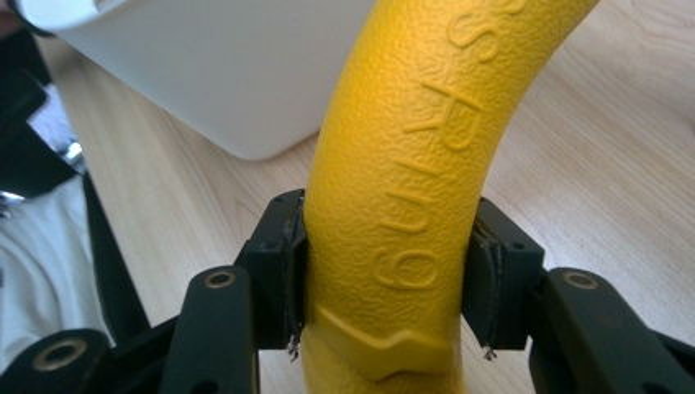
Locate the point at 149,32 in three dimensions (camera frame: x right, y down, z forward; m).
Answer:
(-0.077, -0.064, 0.138)

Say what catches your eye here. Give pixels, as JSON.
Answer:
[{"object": "ring", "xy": [410, 164]}]

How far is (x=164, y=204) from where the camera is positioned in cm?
28.1

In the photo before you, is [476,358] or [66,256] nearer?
[476,358]

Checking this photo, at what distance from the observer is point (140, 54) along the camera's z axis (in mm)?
145

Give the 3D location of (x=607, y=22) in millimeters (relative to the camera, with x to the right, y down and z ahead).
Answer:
(166, -111, 225)

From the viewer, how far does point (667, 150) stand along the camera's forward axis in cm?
19.3

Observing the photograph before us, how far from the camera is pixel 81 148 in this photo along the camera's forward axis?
329 millimetres

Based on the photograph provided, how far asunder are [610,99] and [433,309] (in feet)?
0.70

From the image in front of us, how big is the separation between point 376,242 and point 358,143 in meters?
0.02

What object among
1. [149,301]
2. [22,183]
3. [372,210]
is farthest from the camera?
[22,183]

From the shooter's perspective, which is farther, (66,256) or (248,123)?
(66,256)

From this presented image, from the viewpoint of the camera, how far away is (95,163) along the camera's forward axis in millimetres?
317

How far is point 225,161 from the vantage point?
276 mm

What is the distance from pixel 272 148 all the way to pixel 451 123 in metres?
0.20

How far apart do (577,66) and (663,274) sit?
0.423 ft

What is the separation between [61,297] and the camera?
1.139 feet

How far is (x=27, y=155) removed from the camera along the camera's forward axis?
19.38 inches
